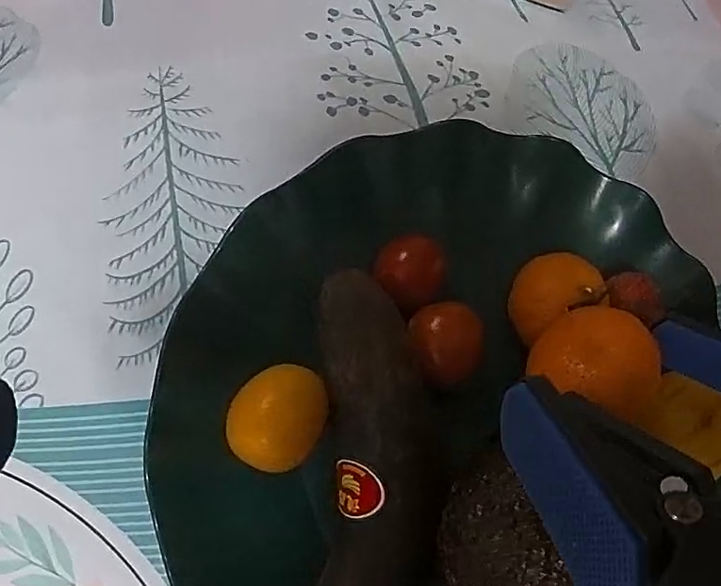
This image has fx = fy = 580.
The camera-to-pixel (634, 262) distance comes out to 23 cm.
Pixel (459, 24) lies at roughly 27 cm from the camera.
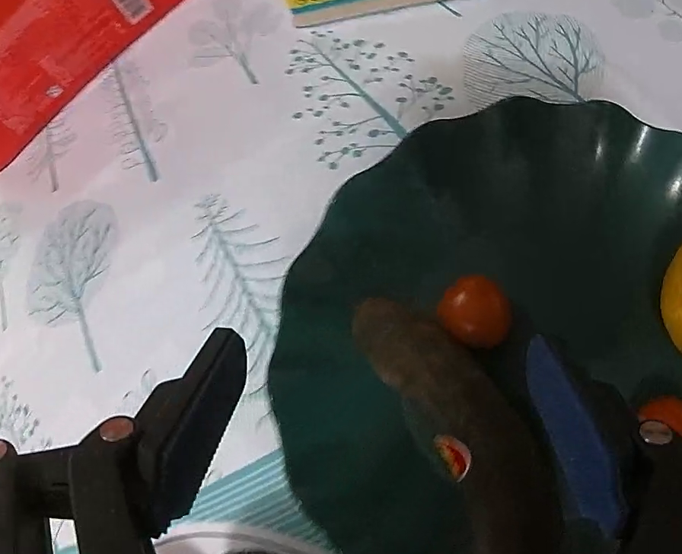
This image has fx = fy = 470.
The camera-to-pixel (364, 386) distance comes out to 20 cm.
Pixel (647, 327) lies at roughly 17 cm from the camera.
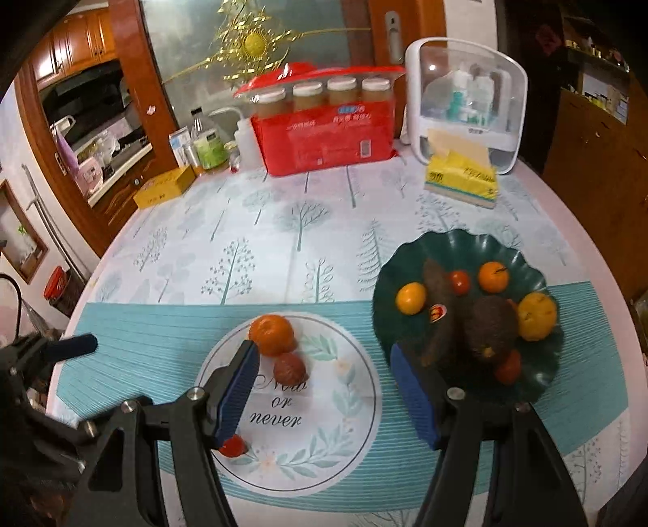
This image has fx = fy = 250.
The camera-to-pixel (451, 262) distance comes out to 28 cm.
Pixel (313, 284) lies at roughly 30 cm from the camera.
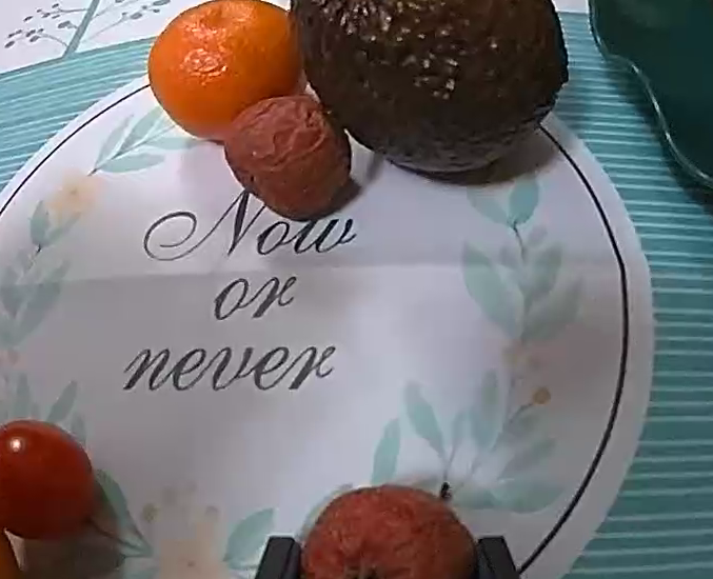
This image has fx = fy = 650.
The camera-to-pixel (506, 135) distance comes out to 14 cm.
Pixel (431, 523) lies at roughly 10 cm from the camera.
